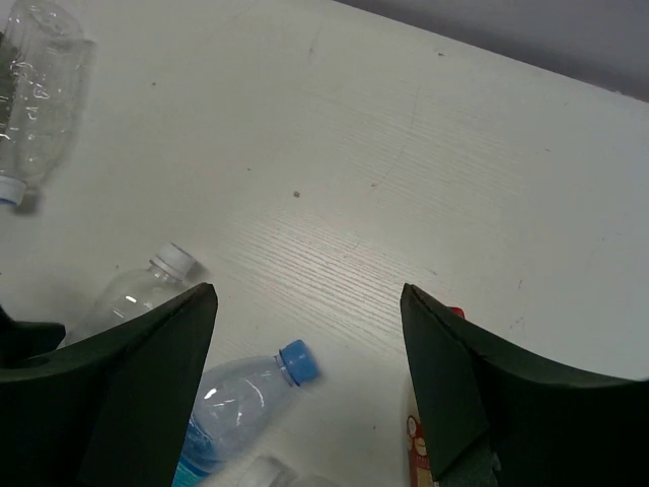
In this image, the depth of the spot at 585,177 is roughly 14.0 in.
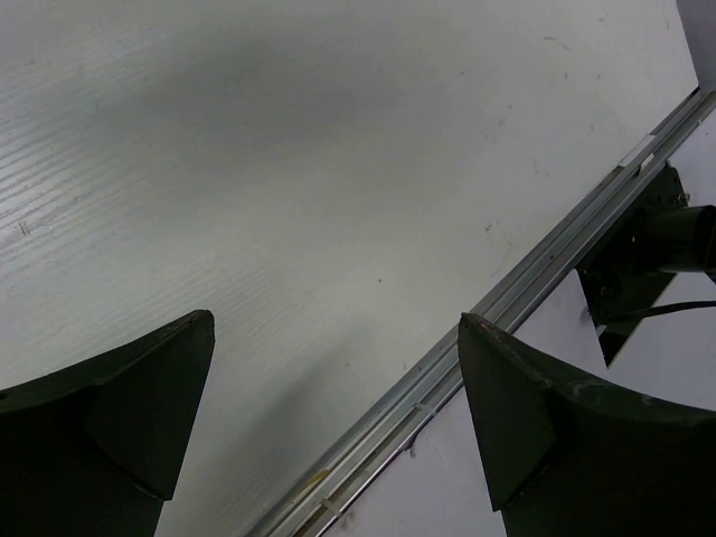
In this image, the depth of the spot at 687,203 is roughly 19.2 in.
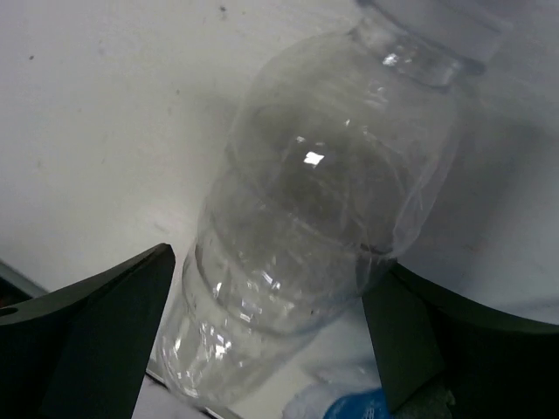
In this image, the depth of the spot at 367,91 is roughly 4.4 in.
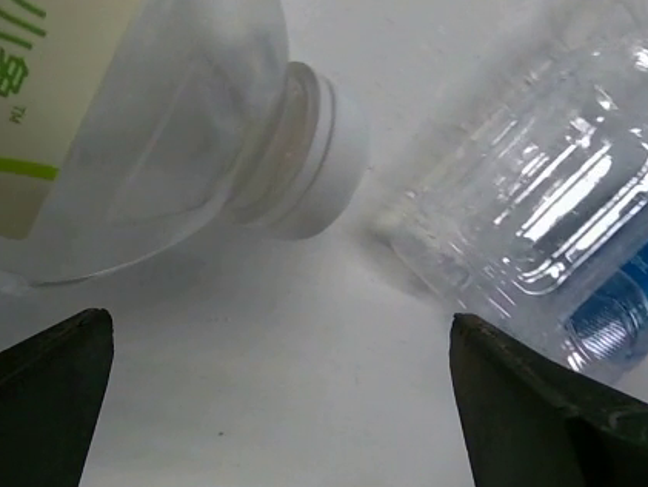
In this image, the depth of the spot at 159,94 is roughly 3.6 in.
